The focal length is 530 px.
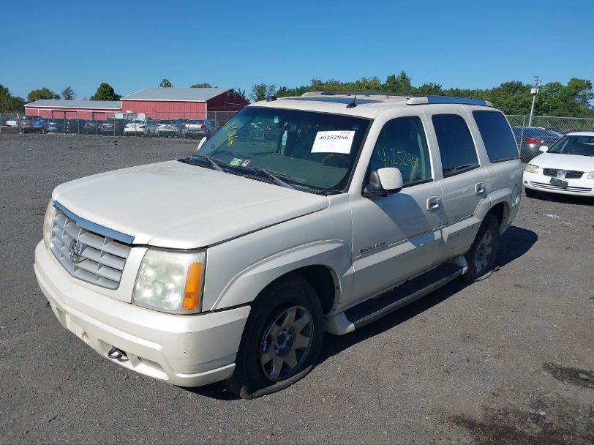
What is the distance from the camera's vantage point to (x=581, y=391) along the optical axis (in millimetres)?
3858

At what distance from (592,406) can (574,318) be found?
1756 millimetres

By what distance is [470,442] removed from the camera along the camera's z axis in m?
3.20

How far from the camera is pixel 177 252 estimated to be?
293cm

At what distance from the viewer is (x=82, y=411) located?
10.8 ft

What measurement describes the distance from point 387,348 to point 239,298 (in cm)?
179

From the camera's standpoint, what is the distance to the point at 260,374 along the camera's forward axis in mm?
3472

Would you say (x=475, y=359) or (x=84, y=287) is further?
(x=475, y=359)

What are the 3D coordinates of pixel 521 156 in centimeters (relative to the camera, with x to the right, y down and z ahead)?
(808, -238, 1900)

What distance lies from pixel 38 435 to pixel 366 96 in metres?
4.00

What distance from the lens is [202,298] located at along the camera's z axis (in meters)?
2.93

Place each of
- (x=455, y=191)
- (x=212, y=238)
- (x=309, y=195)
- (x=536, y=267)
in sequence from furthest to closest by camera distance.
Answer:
1. (x=536, y=267)
2. (x=455, y=191)
3. (x=309, y=195)
4. (x=212, y=238)

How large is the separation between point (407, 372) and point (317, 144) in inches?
75.2

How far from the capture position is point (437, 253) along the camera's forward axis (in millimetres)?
4899

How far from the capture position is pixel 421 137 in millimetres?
4732

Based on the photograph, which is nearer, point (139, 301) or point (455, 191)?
point (139, 301)

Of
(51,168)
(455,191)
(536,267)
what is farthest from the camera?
(51,168)

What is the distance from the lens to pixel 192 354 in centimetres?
293

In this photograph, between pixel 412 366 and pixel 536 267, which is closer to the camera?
pixel 412 366

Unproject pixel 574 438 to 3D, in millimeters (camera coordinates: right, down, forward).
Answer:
(1730, 1343, 3286)

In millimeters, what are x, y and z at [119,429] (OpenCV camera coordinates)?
(-1062, 1241, 3135)

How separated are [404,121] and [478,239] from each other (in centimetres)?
194

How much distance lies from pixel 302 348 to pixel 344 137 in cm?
166
